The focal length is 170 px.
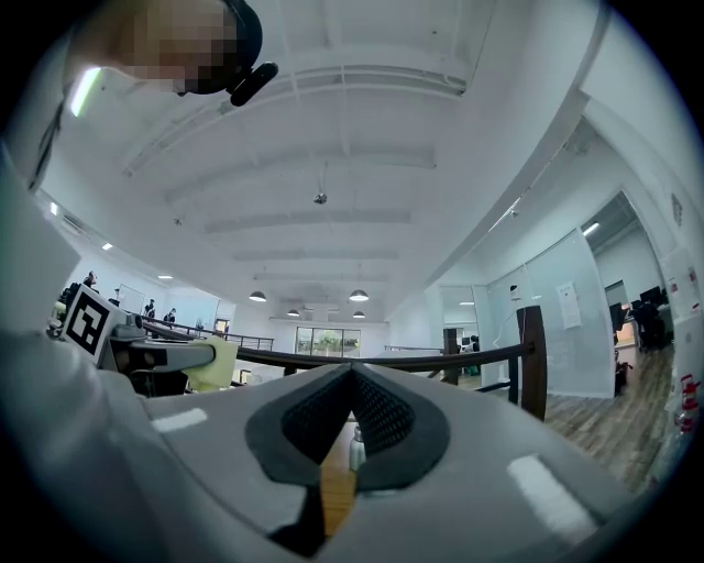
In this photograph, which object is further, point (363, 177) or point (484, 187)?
point (363, 177)

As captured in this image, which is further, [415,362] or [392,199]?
[392,199]

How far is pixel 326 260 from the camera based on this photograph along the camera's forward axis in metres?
4.90

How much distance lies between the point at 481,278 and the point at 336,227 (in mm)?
3781

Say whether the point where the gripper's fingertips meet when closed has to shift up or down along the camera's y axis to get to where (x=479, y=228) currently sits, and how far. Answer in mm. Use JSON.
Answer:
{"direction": "up", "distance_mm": 624}

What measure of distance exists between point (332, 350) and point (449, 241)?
554.5cm

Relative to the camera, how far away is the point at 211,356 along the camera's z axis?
0.550ft

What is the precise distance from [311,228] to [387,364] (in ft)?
11.92

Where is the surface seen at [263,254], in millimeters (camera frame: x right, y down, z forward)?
(-2668, -842, 4684)

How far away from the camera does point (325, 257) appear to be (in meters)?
4.75

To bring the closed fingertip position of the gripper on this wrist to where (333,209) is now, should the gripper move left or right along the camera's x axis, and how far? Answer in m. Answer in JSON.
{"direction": "left", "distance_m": 0.364}

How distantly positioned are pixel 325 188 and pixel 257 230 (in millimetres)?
2141

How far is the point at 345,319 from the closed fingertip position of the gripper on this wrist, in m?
6.66

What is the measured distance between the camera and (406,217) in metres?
3.44

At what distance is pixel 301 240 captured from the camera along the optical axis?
13.855 feet

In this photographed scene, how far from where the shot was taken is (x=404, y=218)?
11.321ft

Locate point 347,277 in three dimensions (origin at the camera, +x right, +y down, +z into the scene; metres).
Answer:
(-0.152, -0.159, 5.733)

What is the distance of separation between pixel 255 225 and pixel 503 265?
225.00 inches

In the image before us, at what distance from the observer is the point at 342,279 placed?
18.746 feet

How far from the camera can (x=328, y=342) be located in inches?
243.71

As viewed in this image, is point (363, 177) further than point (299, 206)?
No

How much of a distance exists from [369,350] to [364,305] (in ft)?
5.98

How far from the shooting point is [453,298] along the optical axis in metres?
3.62

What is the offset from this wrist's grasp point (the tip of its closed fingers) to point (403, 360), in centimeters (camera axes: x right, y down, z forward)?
(28.7, 36.9, 72.8)

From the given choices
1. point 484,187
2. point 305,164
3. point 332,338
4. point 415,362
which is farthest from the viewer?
point 332,338

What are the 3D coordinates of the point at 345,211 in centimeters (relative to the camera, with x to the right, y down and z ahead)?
(-11.7, -150.8, 339.5)

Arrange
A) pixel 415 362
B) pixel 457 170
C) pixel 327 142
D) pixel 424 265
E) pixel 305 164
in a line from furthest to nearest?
pixel 424 265
pixel 305 164
pixel 327 142
pixel 457 170
pixel 415 362
